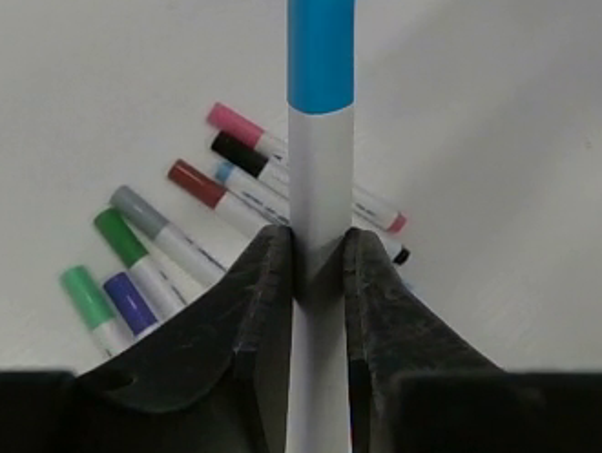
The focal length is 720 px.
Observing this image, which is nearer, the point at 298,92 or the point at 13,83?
the point at 298,92

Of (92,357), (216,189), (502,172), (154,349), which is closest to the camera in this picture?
(154,349)

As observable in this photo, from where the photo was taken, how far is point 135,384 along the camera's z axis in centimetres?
7.5

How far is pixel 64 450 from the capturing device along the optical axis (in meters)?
0.041

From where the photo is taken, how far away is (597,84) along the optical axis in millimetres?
455

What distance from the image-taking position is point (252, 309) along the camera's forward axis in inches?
3.94

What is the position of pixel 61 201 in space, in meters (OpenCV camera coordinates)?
(-0.118, -0.013, 0.360)

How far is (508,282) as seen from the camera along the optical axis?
1.347ft

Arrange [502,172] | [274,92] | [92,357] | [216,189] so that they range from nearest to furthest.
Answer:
[92,357] → [216,189] → [274,92] → [502,172]

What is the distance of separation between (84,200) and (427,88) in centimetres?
20.5

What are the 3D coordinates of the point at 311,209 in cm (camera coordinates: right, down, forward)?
(0.2, -0.4, 14.0)

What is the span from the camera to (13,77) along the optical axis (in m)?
0.365

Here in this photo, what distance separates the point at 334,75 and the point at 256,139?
0.841 ft

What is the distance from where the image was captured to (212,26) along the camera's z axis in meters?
0.396

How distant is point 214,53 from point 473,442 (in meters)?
0.380

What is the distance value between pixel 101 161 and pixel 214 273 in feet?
0.265

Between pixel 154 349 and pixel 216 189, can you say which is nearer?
pixel 154 349

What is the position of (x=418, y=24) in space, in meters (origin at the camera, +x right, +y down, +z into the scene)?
(0.073, -0.125, 0.430)

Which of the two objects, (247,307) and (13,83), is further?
(13,83)

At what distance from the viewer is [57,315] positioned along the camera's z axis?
350 mm

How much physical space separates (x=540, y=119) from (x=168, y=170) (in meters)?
0.232

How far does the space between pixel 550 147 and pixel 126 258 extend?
0.261m

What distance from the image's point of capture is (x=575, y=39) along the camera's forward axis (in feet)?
1.502
